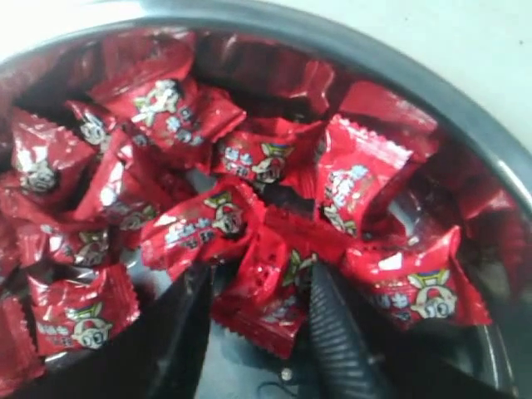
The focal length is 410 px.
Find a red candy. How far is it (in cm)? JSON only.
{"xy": [80, 315], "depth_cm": 12.8}
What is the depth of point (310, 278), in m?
0.119
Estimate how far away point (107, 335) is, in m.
0.131
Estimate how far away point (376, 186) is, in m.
0.113
